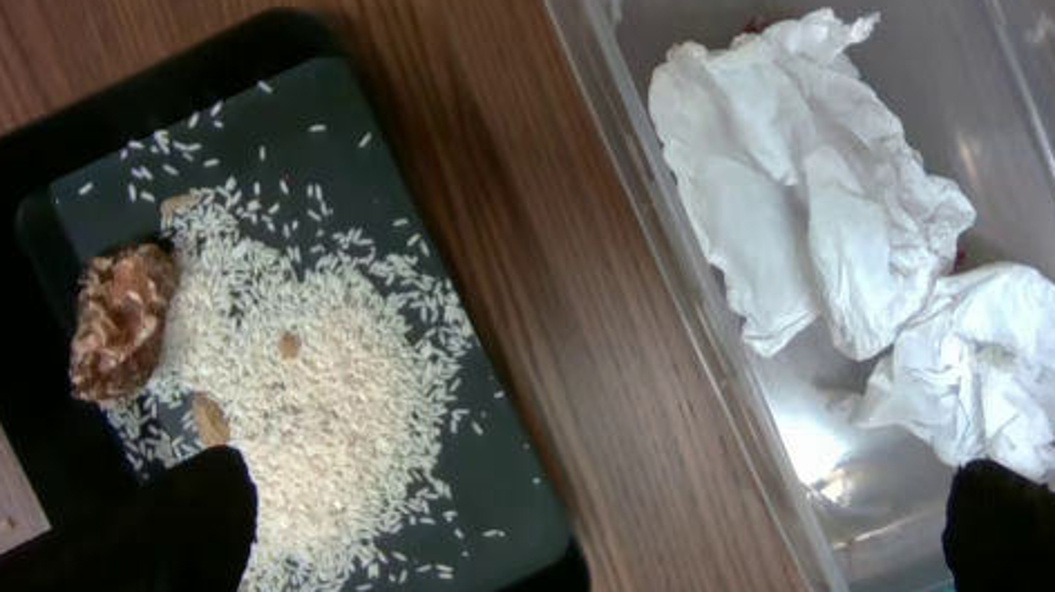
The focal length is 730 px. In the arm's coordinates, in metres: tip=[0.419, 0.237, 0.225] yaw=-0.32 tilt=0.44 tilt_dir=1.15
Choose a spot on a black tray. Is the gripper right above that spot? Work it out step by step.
Black tray: pixel (7, 228)
Going straight down, the gripper lands at: (578, 297)
Gap right in the picture ≈ -0.249 m
Gap up in the picture ≈ 0.028 m
Picture right, in the arm's axes = (cos(yaw), sin(yaw)) = (cos(-0.32), sin(-0.32)) = (0.949, -0.315)
Picture up, in the arm's axes = (-sin(yaw), cos(yaw)) = (0.315, 0.949)
Move = gap right × picture right + gap up × picture up = -0.249 × (0.949, -0.315) + 0.028 × (0.315, 0.949) = (-0.227, 0.105) m
New position = tip + move = (0.419, 0.237) + (-0.227, 0.105) = (0.192, 0.342) m
Distance to move = √((-0.227)² + 0.105²) = 0.250 m
Lined up (within 0.02 m)? 0.250 ≥ 0.02, so no
